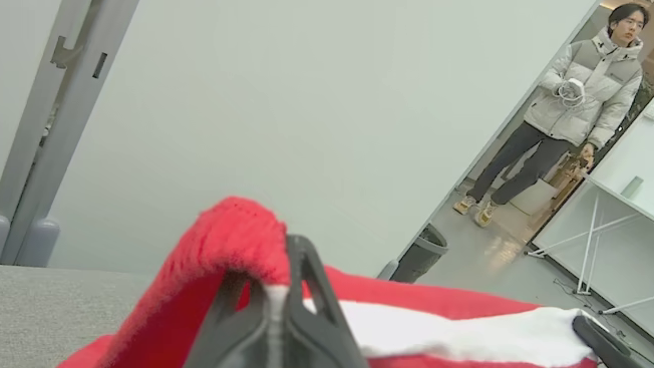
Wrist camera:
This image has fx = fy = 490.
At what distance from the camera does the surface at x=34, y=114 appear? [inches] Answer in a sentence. The surface at x=34, y=114 sits about 22.7 in away.
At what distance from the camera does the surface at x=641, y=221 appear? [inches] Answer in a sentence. The surface at x=641, y=221 sits about 165.2 in away.
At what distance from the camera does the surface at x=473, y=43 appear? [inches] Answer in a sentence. The surface at x=473, y=43 sits about 40.8 in away.
